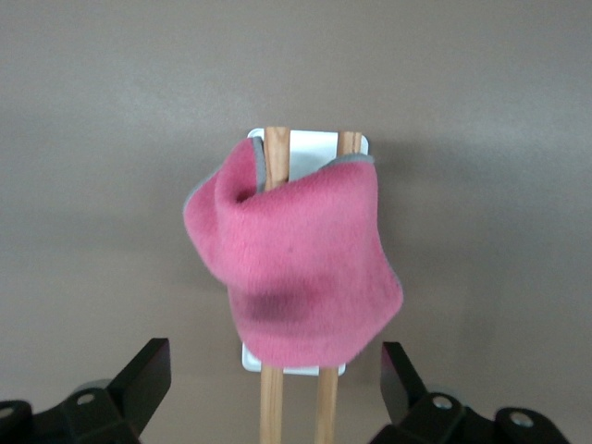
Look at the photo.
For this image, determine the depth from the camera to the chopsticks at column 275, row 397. Roughly 23.0 cm
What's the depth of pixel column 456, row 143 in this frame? Roughly 31.8 cm
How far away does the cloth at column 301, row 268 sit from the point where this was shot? Roughly 20.1 cm
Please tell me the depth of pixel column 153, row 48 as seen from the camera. Roughly 30.2 cm
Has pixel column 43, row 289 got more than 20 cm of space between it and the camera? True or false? True
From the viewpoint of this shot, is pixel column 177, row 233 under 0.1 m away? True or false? False
